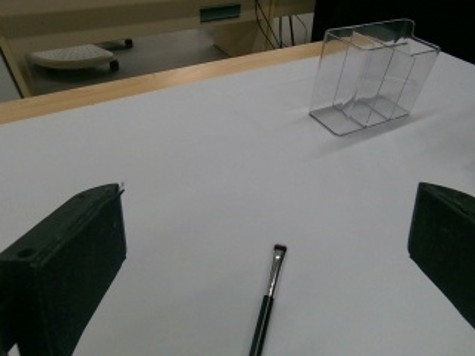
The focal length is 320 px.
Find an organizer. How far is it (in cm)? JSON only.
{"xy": [376, 63], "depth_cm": 32.1}
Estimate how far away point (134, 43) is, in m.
2.116
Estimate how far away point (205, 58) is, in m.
1.984
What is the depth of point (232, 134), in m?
0.368
